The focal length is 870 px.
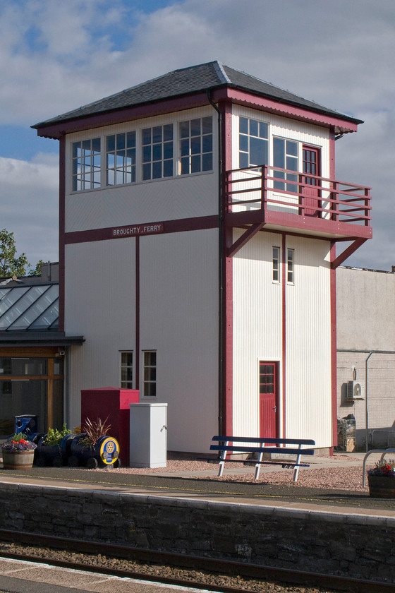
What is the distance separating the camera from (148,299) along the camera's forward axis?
2262 centimetres

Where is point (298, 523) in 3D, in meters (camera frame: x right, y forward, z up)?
(1.25, 10.84, -2.82)

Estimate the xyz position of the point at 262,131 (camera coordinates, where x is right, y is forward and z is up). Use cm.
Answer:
(167, 2234, 422)

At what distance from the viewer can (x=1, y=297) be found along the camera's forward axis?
1118 inches

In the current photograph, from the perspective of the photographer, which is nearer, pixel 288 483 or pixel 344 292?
pixel 288 483

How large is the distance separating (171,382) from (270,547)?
11.0 m

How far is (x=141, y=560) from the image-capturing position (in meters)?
11.6

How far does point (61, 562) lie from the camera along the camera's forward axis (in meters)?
11.4

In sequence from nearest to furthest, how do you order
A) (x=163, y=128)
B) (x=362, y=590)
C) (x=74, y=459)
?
(x=362, y=590) < (x=74, y=459) < (x=163, y=128)

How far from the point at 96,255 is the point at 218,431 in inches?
250

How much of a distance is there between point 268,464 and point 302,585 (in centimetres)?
578

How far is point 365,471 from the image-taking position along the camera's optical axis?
1820 centimetres

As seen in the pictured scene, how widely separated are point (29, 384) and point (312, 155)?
9959 millimetres

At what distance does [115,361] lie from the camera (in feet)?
76.2

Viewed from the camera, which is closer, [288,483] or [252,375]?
[288,483]

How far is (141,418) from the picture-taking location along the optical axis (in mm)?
18891

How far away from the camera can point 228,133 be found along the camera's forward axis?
2130 cm

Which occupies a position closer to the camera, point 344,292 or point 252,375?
point 252,375

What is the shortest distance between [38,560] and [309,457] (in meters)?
11.9

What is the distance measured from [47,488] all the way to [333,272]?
12685 mm

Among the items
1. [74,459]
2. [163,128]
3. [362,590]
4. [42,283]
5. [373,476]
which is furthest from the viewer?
[42,283]

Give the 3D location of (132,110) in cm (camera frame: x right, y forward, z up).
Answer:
(-170, 2292, 488)

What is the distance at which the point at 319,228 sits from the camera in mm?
22250
